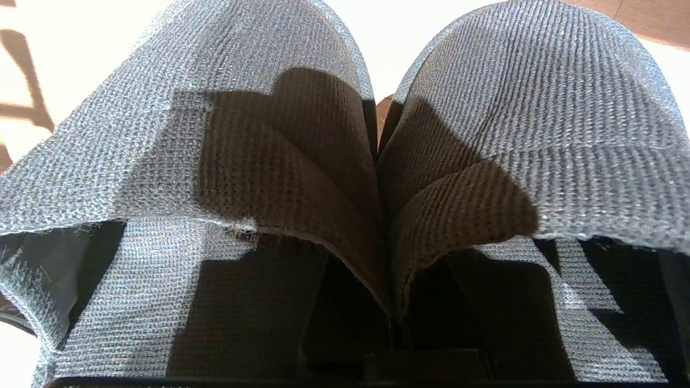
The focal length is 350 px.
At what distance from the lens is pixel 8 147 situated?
41.6cm

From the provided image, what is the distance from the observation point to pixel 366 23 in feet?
1.207

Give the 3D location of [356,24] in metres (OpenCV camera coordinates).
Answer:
(0.010, -0.179, 0.366)

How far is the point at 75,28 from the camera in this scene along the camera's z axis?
36.7 cm

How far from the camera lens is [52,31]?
0.369m

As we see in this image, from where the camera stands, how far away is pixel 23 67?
382mm

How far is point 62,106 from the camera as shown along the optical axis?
15.70 inches

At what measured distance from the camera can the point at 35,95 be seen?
39.3 cm

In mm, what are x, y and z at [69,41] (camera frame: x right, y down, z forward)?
(-301, -165, 372)

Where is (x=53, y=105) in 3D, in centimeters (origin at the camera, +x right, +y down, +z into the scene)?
(-34.0, -10.3, 39.8)

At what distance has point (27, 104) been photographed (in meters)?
0.397

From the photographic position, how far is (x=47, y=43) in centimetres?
37.3
